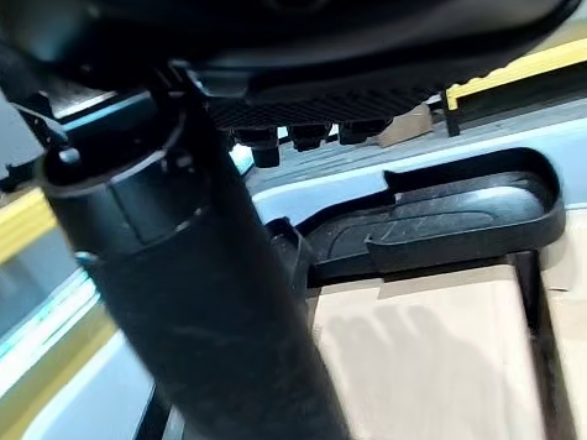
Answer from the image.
The distance between the camera and the spot at pixel x=382, y=26 comes out to 48 millimeters.
Going straight from the spot at pixel x=157, y=111 to the spot at pixel x=208, y=321 covers 37 millimeters.
The spot at pixel x=318, y=305 sits 390 millimeters from the camera.
Comparing the spot at pixel x=208, y=321 and the spot at pixel x=130, y=355, the smaller distance from the camera belongs to the spot at pixel x=208, y=321.
The camera sees the spot at pixel x=230, y=410 at a depth of 75 millimeters.
